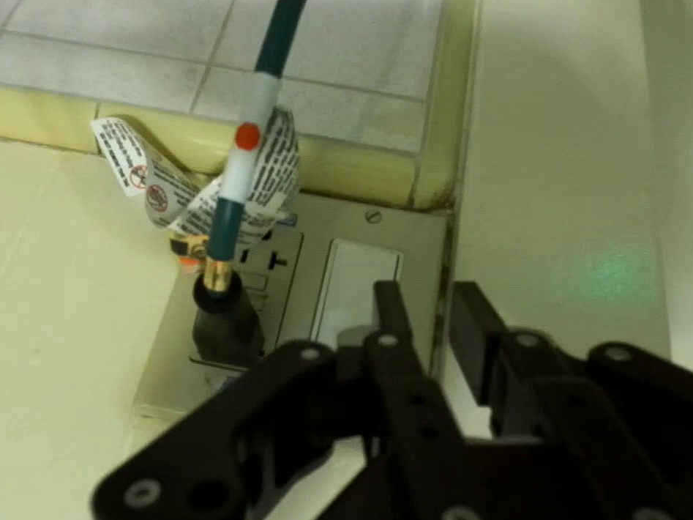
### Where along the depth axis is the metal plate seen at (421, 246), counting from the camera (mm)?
Approximately 244 mm.

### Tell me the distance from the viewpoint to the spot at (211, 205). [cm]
Approximately 19.5 cm.

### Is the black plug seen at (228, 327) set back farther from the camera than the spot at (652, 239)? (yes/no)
No.

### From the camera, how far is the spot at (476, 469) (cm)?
Approximately 7.9 cm.

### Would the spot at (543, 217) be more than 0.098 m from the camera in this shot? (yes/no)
Yes.

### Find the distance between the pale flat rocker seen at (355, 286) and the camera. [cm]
Approximately 23.2 cm.

